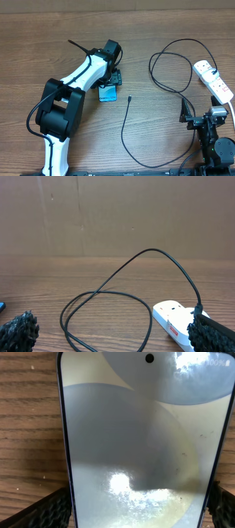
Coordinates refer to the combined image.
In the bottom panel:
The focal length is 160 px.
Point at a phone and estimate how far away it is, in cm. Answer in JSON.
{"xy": [145, 440], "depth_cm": 7.5}
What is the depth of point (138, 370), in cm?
6.4
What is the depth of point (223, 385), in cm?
6.5
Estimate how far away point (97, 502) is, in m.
0.088
